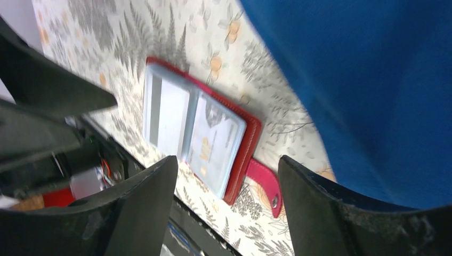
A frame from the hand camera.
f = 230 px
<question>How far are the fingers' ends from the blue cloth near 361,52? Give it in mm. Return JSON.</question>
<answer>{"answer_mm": 94}</answer>
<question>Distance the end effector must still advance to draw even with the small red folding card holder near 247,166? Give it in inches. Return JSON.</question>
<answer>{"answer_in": 1.1}</answer>
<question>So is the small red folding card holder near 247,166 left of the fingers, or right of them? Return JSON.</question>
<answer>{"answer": "right"}</answer>
